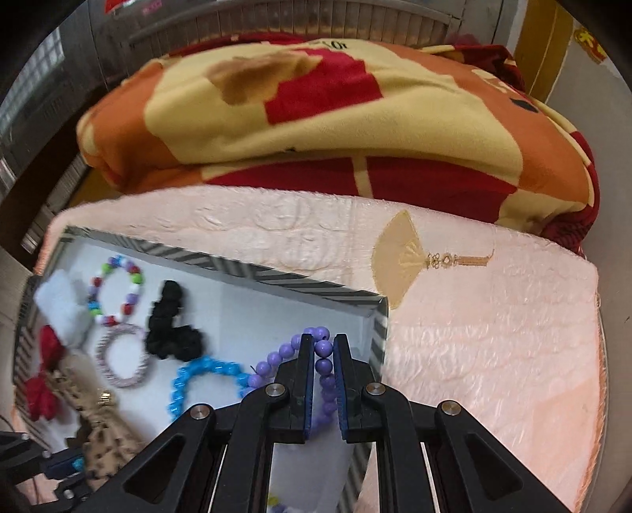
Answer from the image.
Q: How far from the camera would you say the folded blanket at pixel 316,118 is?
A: Measured from the camera, the folded blanket at pixel 316,118 is 0.146 meters away.
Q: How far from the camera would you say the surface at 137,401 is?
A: Measured from the camera, the surface at 137,401 is 0.124 meters away.
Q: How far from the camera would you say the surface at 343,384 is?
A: Measured from the camera, the surface at 343,384 is 0.084 meters away.
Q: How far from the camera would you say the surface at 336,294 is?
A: Measured from the camera, the surface at 336,294 is 0.140 meters away.
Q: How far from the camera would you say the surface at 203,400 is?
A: Measured from the camera, the surface at 203,400 is 0.131 meters away.
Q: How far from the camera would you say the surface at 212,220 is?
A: Measured from the camera, the surface at 212,220 is 0.167 meters away.
